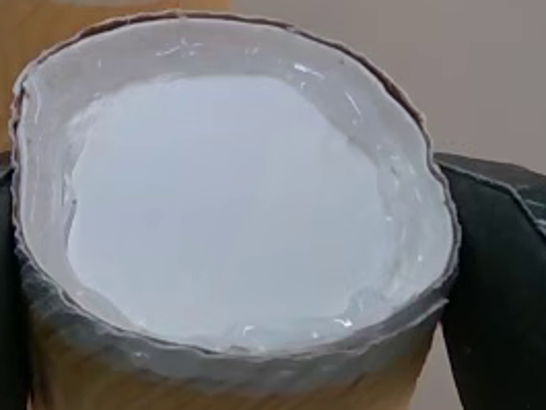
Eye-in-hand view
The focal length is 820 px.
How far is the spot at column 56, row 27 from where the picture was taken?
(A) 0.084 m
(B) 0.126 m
(B)
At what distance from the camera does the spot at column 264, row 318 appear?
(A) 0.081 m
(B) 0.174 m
(A)
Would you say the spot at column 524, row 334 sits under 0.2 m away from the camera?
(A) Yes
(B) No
(A)
